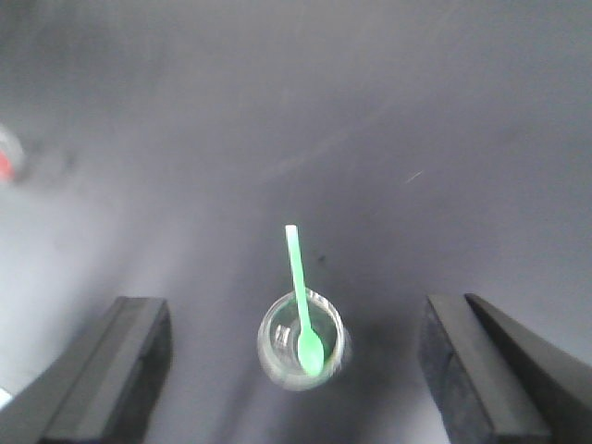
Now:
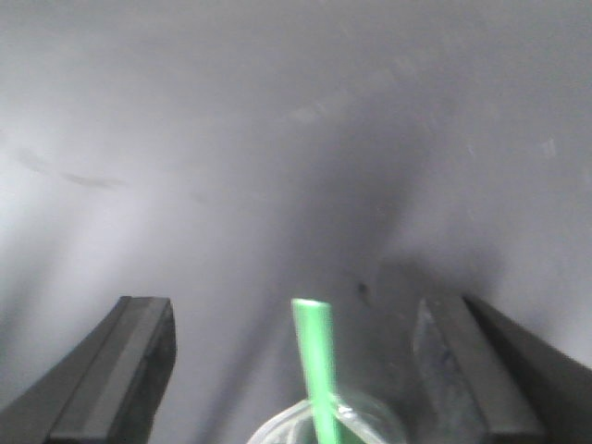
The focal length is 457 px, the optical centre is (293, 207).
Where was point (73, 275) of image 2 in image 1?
[134, 264]
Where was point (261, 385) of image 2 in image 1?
[257, 314]
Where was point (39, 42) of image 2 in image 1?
[104, 124]
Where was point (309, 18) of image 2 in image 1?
[277, 103]
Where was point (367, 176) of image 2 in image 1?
[314, 190]
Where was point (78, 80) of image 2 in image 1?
[132, 146]
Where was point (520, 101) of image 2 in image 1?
[396, 144]
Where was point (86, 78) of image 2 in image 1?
[137, 144]
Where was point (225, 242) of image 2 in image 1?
[231, 235]
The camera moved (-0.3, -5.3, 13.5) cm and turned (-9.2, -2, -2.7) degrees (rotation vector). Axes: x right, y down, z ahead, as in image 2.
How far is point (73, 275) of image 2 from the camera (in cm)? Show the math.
In image 1: (134, 264)
Lens distortion: small
Corrected for the turn = (134, 264) rotated by (9.2, 2, 2.7) degrees = (152, 183)
Disparity in y = 183 − 275 = -92 px
Pixels from centre = 183 − 207 = -24 px
Depth = (focal length × move down − pixels from centre × move ahead) / disparity = (457 × (-5.3) − (-24) × 13.5) / (-92) = (-2422.1 − (-324)) / (-92) = -2098.1 / (-92) = 22.8 cm
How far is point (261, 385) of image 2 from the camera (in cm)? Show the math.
In image 1: (257, 314)
Lens distortion: small
Corrected for the turn = (257, 314) rotated by (9.2, 2, 2.7) degrees = (271, 237)
Disparity in y = 237 − 385 = -148 px
Pixels from centre = 237 − 207 = 30 px
Depth = (focal length × move down − pixels from centre × move ahead) / disparity = (457 × (-5.3) − 30 × 13.5) / (-148) = (-2422.1 − 405) / (-148) = -2827.1 / (-148) = 19.1 cm
